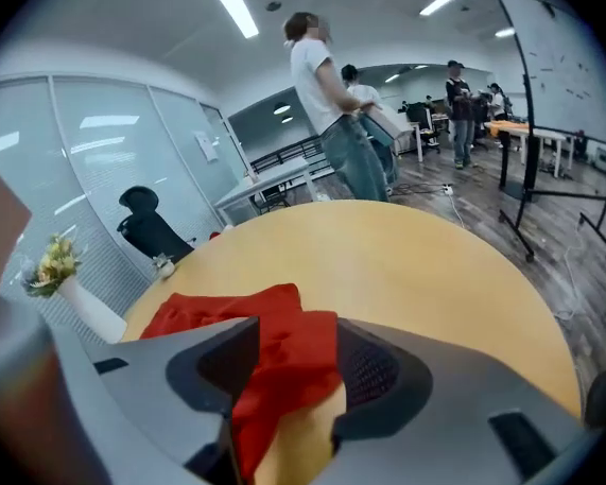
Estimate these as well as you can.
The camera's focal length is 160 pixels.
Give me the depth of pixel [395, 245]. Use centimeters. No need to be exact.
24 cm
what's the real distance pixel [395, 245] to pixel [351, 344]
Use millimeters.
210 mm
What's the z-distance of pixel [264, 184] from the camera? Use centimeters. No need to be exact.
135 cm
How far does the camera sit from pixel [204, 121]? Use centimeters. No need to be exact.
188 cm
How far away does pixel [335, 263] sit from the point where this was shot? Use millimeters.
258 mm
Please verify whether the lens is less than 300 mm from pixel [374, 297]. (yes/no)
yes
